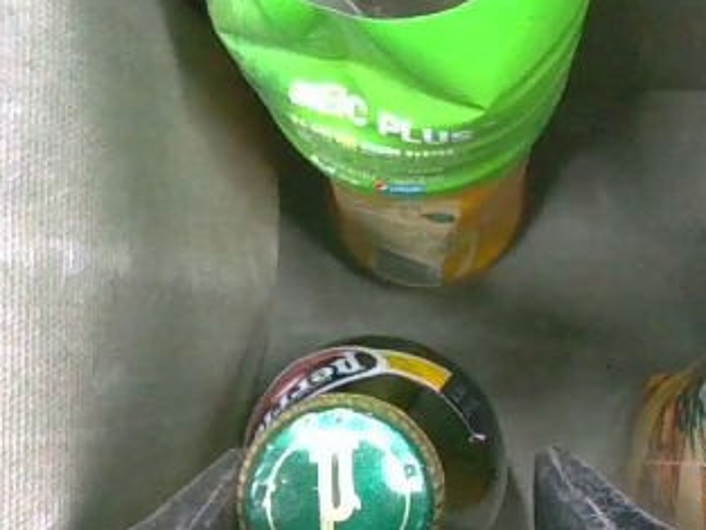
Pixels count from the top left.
**Tell me which of the green-labelled bottle @ (x=402, y=21) and pixel (x=37, y=179) sits nearer to the lens.**
The green-labelled bottle @ (x=402, y=21)

**How much more distant from the viewpoint is pixel (x=625, y=366) than pixel (x=416, y=140)?**
5.7 inches

**Depth order question: does pixel (x=632, y=86) come after pixel (x=134, y=316) going away from the camera? Answer yes or no.**
Yes

**Would you say pixel (x=429, y=136) sits under 14 inches away from the camera? Answer yes or no.**
Yes

**Roughly how far is pixel (x=37, y=179) from the green-labelled bottle @ (x=402, y=21) in the actual scene?**
2.7 inches

**the camera and pixel (x=260, y=50) less than 2.3 inches apart? Answer yes or no.**
No

